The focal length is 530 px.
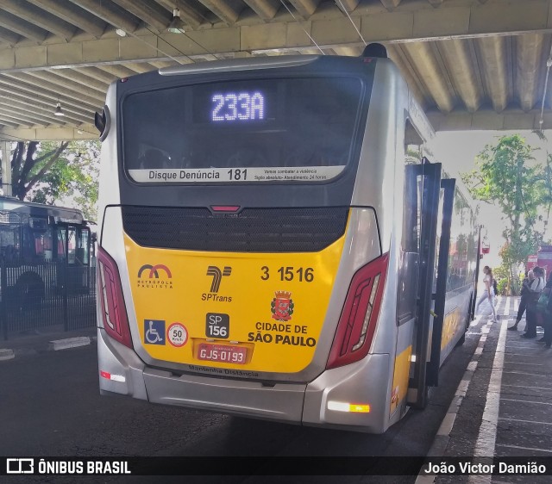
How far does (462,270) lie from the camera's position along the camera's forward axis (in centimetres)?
933

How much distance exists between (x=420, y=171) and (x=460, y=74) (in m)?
10.2

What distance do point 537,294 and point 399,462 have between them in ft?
32.6

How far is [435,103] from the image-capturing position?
16.7 m

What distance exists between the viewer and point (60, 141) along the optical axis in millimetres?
24406

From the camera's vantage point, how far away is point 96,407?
6414mm

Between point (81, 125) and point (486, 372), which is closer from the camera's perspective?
point (486, 372)

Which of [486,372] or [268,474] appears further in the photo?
[486,372]

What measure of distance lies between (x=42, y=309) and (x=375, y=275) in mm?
9933

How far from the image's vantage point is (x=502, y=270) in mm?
35625

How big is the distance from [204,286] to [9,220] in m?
13.3

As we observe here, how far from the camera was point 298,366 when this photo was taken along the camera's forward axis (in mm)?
4000

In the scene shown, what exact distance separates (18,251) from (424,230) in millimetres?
13408

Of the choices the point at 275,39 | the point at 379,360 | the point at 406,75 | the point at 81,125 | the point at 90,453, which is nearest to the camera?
the point at 379,360

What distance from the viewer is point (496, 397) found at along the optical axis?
24.1ft

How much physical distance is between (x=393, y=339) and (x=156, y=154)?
2.50m

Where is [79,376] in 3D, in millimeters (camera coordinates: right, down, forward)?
(-2983, 2052, 8102)

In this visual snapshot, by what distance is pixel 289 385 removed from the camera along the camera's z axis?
4.02 meters

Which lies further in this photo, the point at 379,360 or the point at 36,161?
the point at 36,161

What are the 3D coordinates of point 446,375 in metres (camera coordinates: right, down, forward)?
(2.87, 2.26, 8.98)

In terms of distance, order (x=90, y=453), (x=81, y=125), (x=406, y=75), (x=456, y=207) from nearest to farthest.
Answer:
(x=90, y=453) < (x=456, y=207) < (x=406, y=75) < (x=81, y=125)

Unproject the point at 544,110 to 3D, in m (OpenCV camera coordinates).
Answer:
(8.57, -4.20, 17.00)

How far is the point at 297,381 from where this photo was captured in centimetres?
401
